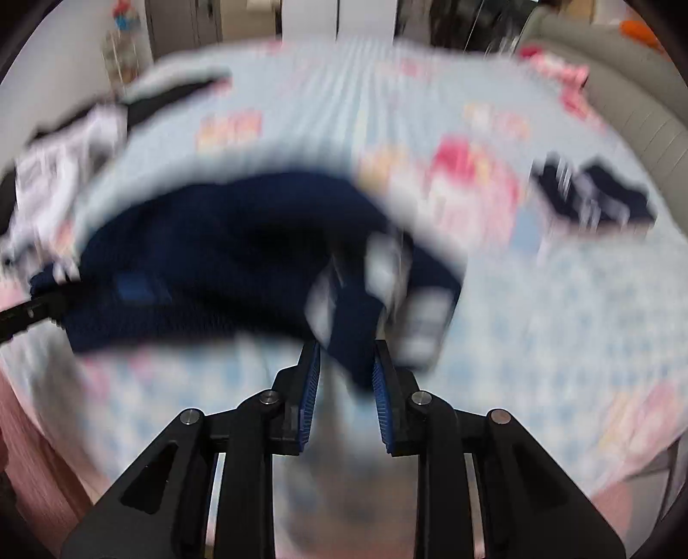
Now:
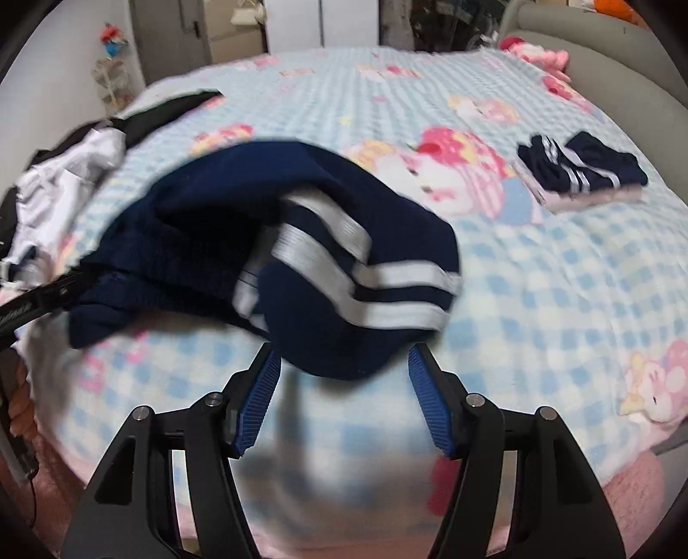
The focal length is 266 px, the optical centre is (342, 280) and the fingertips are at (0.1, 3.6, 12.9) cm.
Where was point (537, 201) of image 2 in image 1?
[548, 226]
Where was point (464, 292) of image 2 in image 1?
[468, 322]
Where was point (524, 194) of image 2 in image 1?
[535, 218]
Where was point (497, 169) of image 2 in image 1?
[510, 188]
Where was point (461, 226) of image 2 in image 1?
[471, 250]
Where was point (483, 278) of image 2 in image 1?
[488, 309]
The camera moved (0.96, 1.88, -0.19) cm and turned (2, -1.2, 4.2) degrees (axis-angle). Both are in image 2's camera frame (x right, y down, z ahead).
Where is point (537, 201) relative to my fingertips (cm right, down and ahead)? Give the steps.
Same point in image 1: (548, 226)
Lens distortion: too large to triangulate
Depth: about 21.0 cm
Right of the camera: about 20.1 cm
Down from the camera: about -8.1 cm
Offset = (right, down, depth) - fingertips = (20.1, -8.1, 21.0) - (0.1, 3.6, 12.9) = (20.0, -11.7, 8.1) cm
Would the fingertips close on that exact spot? no
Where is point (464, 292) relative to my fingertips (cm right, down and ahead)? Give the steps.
Same point in image 1: (468, 322)
Lens distortion: too large to triangulate
Depth: about 14.6 cm
Right of the camera: about 7.2 cm
Down from the camera: about 0.7 cm
Offset = (right, down, depth) - fingertips = (7.2, 0.7, 14.6) - (0.1, 3.6, 12.9) = (7.1, -2.9, 1.7) cm
Would the fingertips close on that exact spot? no
